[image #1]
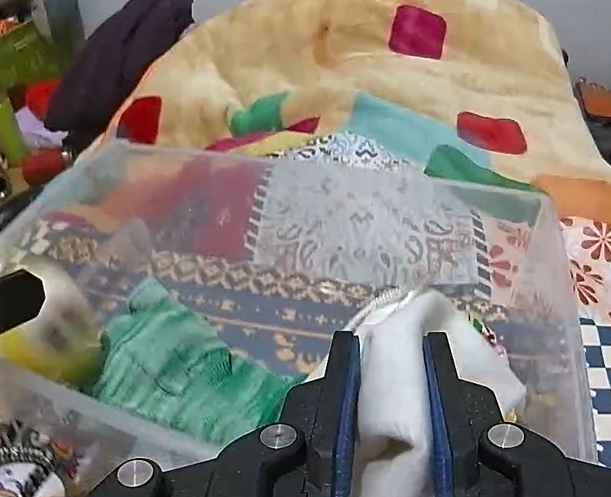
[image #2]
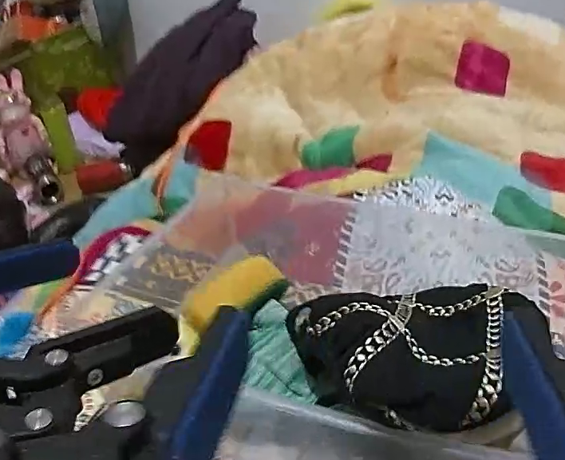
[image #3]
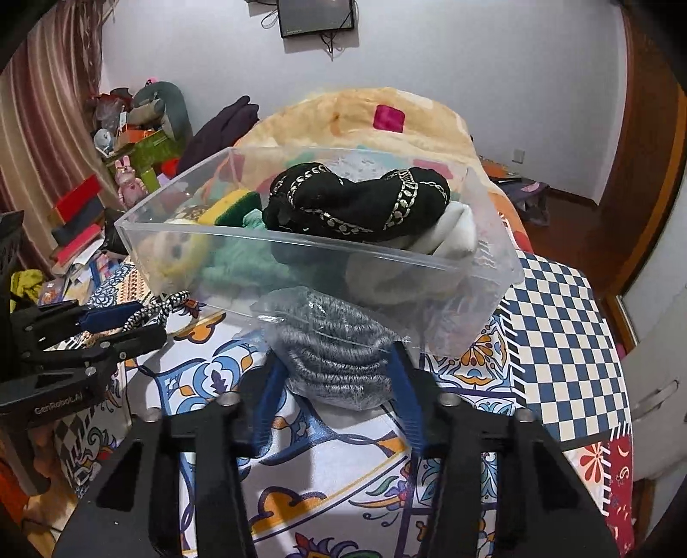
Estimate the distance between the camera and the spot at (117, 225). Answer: Around 14.1 cm.
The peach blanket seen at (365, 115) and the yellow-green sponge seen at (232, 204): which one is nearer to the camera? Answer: The yellow-green sponge.
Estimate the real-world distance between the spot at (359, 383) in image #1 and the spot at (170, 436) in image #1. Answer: Around 5.6 cm.
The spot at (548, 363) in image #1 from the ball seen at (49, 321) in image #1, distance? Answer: Around 20.6 cm.
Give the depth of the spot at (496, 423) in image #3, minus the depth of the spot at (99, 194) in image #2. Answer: -91.3 cm.
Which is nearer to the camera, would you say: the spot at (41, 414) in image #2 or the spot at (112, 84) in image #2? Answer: The spot at (41, 414) in image #2.
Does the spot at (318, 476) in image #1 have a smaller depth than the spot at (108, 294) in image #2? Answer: Yes.
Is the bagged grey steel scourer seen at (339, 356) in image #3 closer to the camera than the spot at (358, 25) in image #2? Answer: Yes.
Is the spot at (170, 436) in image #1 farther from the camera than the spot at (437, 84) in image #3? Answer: No.
